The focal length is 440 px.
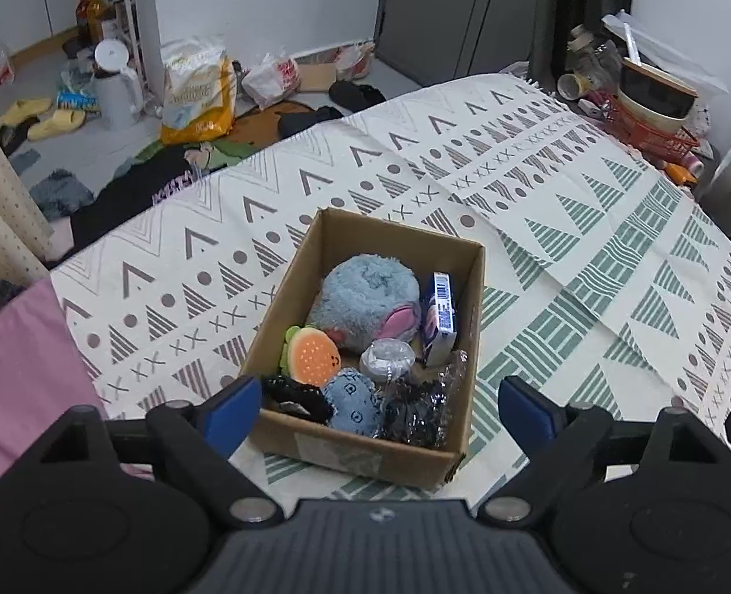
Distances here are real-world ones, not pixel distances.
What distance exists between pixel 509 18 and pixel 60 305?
140.1 centimetres

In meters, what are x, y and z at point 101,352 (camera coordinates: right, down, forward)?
(-0.261, 0.057, 0.372)

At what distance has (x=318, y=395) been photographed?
0.31 m

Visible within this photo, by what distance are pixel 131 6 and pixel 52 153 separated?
1.861 feet

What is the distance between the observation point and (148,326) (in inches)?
15.61

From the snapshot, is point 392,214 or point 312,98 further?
point 312,98

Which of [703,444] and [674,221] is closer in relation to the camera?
[703,444]

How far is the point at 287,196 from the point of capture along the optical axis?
50.8 cm

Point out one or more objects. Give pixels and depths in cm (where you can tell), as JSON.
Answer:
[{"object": "patterned bedspread", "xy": [590, 263], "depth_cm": 49.3}, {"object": "blue fluffy plush", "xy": [365, 295], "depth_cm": 36.4}, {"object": "open cardboard box", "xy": [461, 356], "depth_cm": 29.9}, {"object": "orange burger toy", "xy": [315, 356], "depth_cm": 34.7}, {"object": "small blue plush", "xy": [353, 403], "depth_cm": 33.8}, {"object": "pink pillow", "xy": [6, 392]}]

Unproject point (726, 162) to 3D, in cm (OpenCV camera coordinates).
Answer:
(90.0, -32.7, 76.7)

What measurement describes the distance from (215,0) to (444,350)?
129.6 centimetres

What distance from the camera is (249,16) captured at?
3.869 ft

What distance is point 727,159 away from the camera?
2.514 ft

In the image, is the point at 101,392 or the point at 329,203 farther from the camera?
the point at 329,203

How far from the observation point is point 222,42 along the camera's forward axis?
110.4 cm

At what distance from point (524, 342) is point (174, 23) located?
1.29m

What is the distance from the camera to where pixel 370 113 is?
62.3 centimetres

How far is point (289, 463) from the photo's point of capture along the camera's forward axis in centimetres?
32.2
